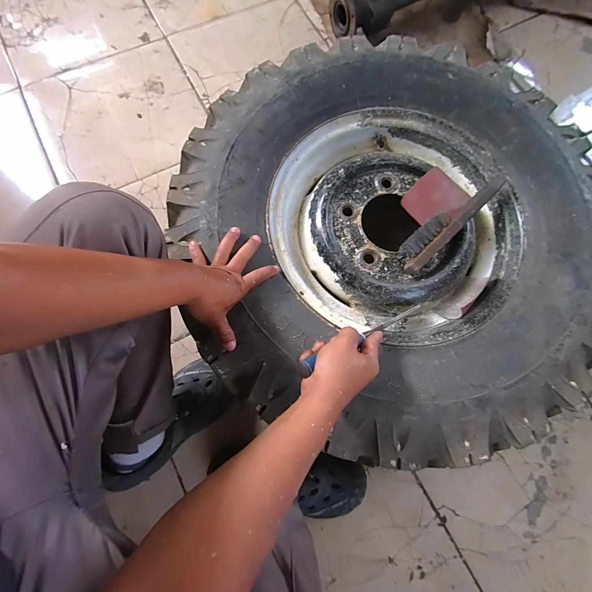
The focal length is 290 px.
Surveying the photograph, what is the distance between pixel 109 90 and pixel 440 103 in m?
0.82

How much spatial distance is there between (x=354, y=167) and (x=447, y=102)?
0.718ft

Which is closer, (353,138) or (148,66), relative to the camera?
(353,138)

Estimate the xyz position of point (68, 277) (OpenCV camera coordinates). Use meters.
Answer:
(-0.176, -0.014, 0.227)

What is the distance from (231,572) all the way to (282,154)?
0.55 m

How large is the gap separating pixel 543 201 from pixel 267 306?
506mm

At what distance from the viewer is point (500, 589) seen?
1.761ft

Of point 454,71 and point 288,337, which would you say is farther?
point 454,71

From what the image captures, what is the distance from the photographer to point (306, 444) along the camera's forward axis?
0.27 meters

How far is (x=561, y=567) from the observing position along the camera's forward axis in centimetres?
56.0

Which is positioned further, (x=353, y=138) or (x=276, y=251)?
(x=353, y=138)

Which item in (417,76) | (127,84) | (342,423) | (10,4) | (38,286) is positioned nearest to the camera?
(38,286)

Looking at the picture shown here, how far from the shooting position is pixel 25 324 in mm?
208

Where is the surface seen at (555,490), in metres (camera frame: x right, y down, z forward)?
(0.514, 0.386, 0.582)

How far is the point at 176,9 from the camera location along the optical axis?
0.85 m

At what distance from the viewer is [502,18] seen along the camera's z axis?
88.7 cm

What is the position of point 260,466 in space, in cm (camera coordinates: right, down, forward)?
(-3.1, 14.9, 25.6)

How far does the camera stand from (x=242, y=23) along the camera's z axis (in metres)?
0.85

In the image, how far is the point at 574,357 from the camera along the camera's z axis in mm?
434

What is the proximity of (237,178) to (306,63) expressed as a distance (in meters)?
0.27

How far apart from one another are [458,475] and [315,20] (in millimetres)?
1231

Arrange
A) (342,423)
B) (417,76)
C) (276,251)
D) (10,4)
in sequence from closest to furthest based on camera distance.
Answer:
1. (342,423)
2. (276,251)
3. (417,76)
4. (10,4)

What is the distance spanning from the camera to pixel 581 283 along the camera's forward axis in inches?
17.88
